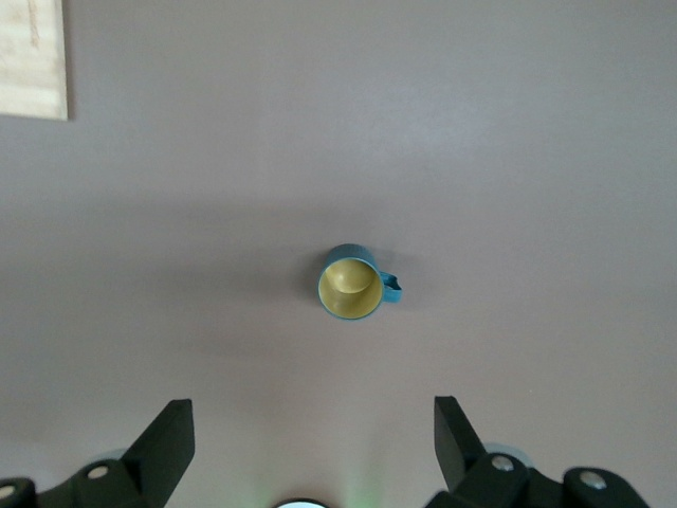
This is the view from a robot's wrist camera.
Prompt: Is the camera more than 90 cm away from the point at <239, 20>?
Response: No.

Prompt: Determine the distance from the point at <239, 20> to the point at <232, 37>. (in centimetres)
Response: Roughly 2.3 cm.

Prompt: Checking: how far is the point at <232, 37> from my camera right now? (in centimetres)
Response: Roughly 52.6 cm.

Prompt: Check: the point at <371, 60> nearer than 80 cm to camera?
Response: Yes.

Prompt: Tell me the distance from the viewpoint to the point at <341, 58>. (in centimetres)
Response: Roughly 52.8 cm.

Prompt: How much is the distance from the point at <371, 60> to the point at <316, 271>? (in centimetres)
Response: Roughly 29.2 cm.

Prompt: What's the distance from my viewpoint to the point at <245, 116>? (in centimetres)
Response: Roughly 54.7 cm.

